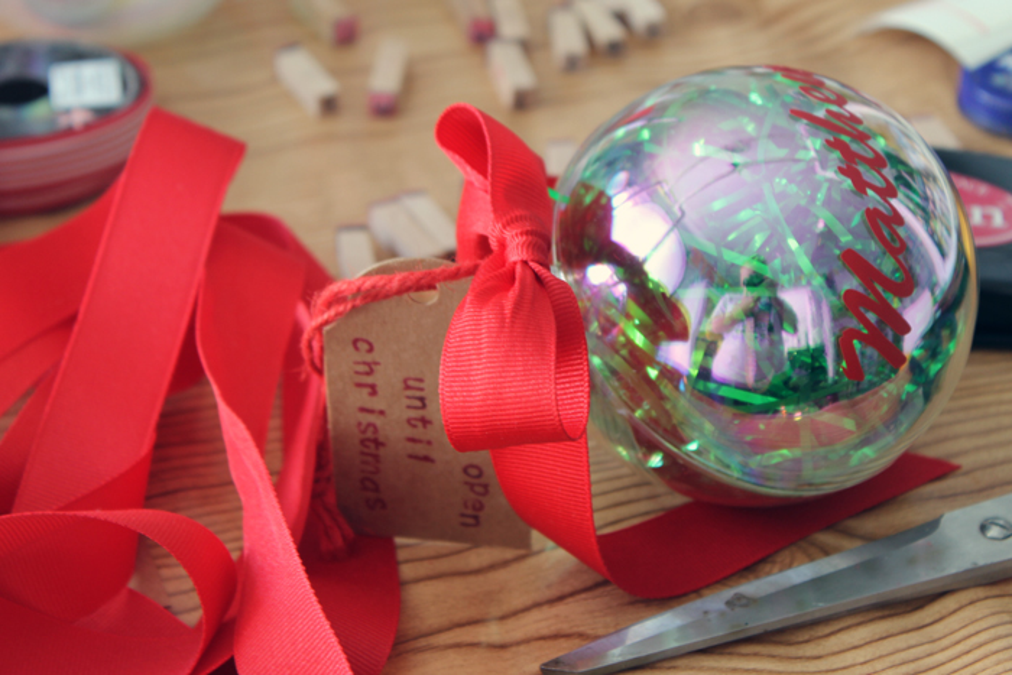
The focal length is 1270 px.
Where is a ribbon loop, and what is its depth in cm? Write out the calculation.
Pixel: (508, 302)
Edge pixels: (485, 114), (522, 441)
Size in pixels = sqrt((522 - 485)**2 + (441 - 114)**2) = 329 px
Physical size ~ 5.8 cm
Depth = focal length * physical size / size in pixels = 1270 * 5.8 / 329 = 22.4 cm
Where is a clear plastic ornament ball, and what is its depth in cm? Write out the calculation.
Pixel: (766, 284)
Edge pixels: (693, 75), (836, 487)
Size in pixels = sqrt((836 - 693)**2 + (487 - 75)**2) = 436 px
Physical size ~ 8.1 cm
Depth = focal length * physical size / size in pixels = 1270 * 8.1 / 436 = 23.6 cm
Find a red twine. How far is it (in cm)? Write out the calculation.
Pixel: (366, 295)
Edge pixels: (302, 336), (476, 262)
Size in pixels = sqrt((476 - 302)**2 + (336 - 262)**2) = 189 px
Physical size ~ 3.6 cm
Depth = focal length * physical size / size in pixels = 1270 * 3.6 / 189 = 24.2 cm
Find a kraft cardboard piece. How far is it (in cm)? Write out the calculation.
Pixel: (408, 425)
Edge pixels: (367, 272), (443, 538)
Size in pixels = sqrt((443 - 367)**2 + (538 - 272)**2) = 277 px
Physical size ~ 5.7 cm
Depth = focal length * physical size / size in pixels = 1270 * 5.7 / 277 = 26.1 cm
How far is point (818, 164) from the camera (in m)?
0.234
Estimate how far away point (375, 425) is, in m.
0.260
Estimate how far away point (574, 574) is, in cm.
26.6
